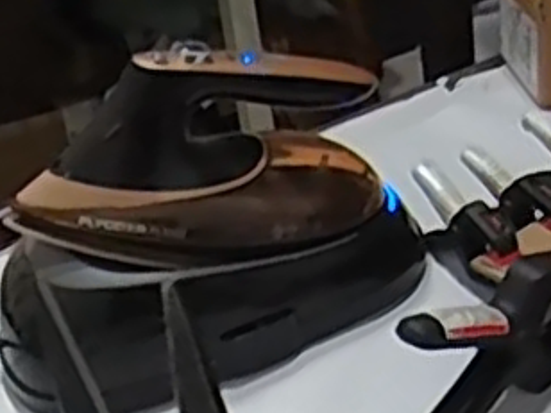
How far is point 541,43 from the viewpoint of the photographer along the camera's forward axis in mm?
945

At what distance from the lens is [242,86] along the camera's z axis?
70.0cm

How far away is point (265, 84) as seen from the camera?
70.8cm

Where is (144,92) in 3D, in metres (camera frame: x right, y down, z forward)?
(-0.082, -0.072, 0.679)

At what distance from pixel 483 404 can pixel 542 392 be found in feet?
0.154

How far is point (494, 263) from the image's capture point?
70.8cm

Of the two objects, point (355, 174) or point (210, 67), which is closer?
point (210, 67)

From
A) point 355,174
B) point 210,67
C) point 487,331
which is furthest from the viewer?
point 355,174

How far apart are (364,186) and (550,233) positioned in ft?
0.457

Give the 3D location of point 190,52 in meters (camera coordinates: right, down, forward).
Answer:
(-0.052, -0.097, 0.673)

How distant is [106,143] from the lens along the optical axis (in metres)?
0.683

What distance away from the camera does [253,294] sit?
770 mm

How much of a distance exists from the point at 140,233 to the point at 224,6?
4.363 feet

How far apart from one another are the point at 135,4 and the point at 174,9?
0.086m

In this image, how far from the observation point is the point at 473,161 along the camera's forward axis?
2.614ft

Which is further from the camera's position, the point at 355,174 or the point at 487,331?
the point at 355,174

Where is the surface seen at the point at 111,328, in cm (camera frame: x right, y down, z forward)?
(-11.4, 8.6, 75.8)

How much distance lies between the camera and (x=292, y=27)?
2.212 metres

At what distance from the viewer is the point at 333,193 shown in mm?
753

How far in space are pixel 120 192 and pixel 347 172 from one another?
181 millimetres

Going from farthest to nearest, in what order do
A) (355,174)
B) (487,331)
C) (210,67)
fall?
(355,174)
(210,67)
(487,331)

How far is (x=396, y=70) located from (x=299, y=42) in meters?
0.438
